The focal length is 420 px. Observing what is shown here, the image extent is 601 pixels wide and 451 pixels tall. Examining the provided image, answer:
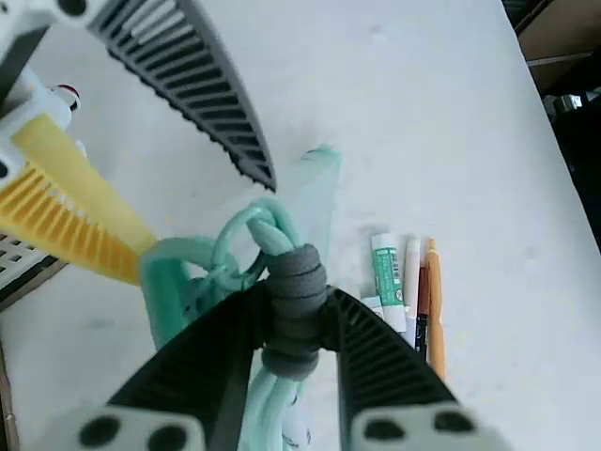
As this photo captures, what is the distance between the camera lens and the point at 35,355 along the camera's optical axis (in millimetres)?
294

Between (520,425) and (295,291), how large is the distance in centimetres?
37.4

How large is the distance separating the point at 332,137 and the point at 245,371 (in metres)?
0.301

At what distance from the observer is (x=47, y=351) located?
0.296 m

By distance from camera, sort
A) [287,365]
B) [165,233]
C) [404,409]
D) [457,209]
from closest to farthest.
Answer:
[404,409], [287,365], [165,233], [457,209]

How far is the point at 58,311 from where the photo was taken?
11.95 inches

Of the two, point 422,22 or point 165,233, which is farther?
point 422,22

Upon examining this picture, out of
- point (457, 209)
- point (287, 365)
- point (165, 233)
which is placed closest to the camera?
point (287, 365)

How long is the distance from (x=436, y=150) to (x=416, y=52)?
108mm

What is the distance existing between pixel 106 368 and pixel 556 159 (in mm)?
493

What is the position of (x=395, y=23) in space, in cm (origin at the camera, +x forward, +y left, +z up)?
(43.6, -8.8, 20.7)

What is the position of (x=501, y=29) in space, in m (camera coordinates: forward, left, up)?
(0.494, -0.223, 0.228)

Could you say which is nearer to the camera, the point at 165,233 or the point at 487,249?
the point at 165,233

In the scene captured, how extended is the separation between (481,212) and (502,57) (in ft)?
0.638

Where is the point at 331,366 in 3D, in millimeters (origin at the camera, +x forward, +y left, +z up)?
(342, -18, -114)

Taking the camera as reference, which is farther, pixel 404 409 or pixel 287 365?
pixel 287 365

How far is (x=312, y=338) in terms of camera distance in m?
0.129

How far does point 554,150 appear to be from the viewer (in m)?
0.483

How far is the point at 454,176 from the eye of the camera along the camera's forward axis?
1.388ft

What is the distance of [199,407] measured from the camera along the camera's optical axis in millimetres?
83

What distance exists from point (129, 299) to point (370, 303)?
0.616 ft

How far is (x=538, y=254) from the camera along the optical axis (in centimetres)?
44.1

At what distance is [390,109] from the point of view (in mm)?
413
